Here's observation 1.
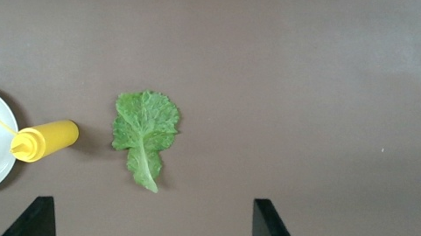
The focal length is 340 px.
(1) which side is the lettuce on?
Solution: Left
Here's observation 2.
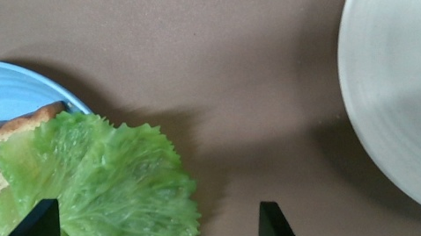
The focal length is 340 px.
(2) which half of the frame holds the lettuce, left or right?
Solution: Left
